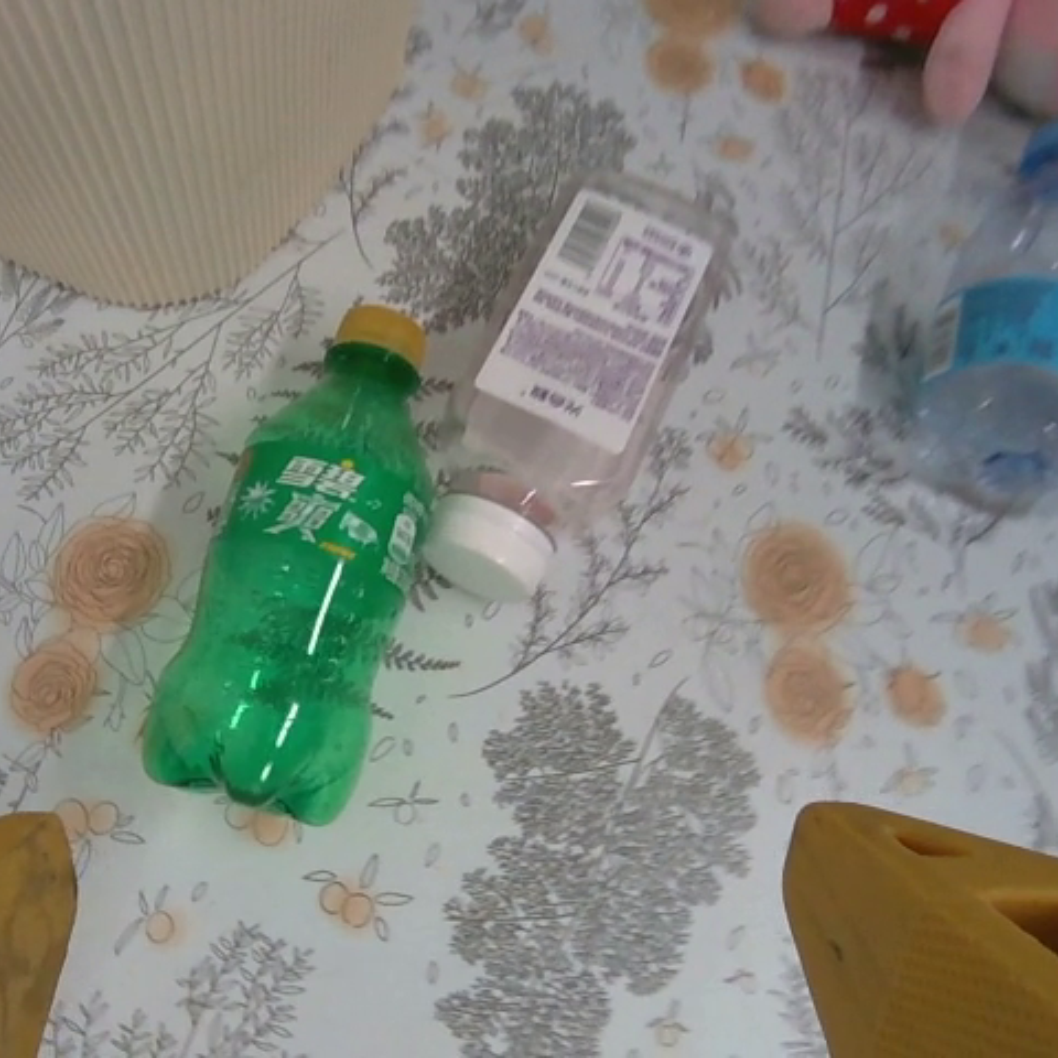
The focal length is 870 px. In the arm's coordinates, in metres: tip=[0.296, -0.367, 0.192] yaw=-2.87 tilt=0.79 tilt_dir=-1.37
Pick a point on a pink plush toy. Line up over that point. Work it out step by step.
Pink plush toy: at (1050, 54)
Where the gripper would land: (391, 848)
Offset right in the picture: about 0.269 m
Offset up in the picture: about 0.300 m
Picture right, in the arm's axes = (cos(yaw), sin(yaw)) = (cos(-2.87), sin(-2.87)) = (-0.963, -0.268)
Picture up, in the arm's axes = (-sin(yaw), cos(yaw)) = (0.268, -0.963)
Move = offset right * picture right + offset up * picture up = 0.269 * (-0.963, -0.268) + 0.300 * (0.268, -0.963) = (-0.179, -0.361) m
Target = tip + move = (0.296, -0.367) + (-0.179, -0.361) = (0.117, -0.728) m
Distance to move = sqrt((-0.179)^2 + (-0.361)^2) = 0.403 m
Lined up before moving (within 0.02 m)? 0.403 >= 0.02, so no
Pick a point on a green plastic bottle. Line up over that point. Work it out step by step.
Green plastic bottle: at (261, 706)
Where the gripper would land: (391, 848)
Offset right in the picture: about -0.035 m
Offset up in the picture: about 0.036 m
Picture right, in the arm's axes = (cos(yaw), sin(yaw)) = (cos(-2.87), sin(-2.87)) = (-0.963, -0.268)
Picture up, in the arm's axes = (-sin(yaw), cos(yaw)) = (0.268, -0.963)
Move = offset right * picture right + offset up * picture up = -0.035 * (-0.963, -0.268) + 0.036 * (0.268, -0.963) = (0.043, -0.025) m
Target = tip + move = (0.296, -0.367) + (0.043, -0.025) = (0.339, -0.392) m
Distance to move = sqrt(0.043^2 + (-0.025)^2) = 0.050 m
Lined up before moving (within 0.02 m)? 0.050 >= 0.02, so no
